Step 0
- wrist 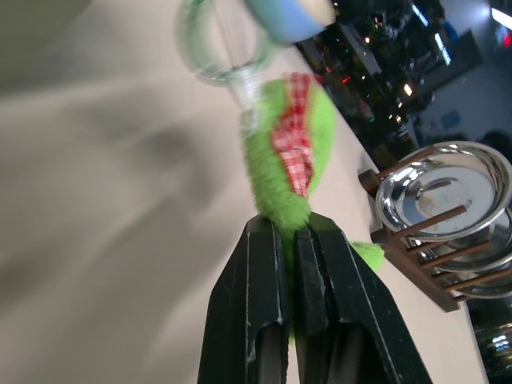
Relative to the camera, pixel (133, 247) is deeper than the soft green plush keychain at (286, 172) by 4.2 cm.
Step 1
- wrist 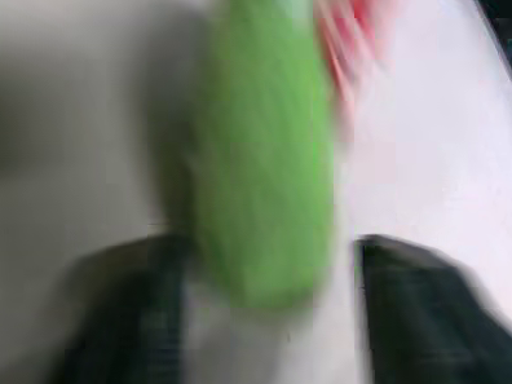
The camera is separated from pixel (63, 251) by 8.3 cm.
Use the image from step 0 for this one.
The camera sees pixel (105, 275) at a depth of 11.6 cm.
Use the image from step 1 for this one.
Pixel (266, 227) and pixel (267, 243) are 0.3 cm apart.
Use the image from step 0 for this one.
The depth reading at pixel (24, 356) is 8.9 cm.
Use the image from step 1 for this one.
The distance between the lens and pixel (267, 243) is 8.7 cm.
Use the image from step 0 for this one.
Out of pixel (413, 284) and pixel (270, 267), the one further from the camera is pixel (413, 284).
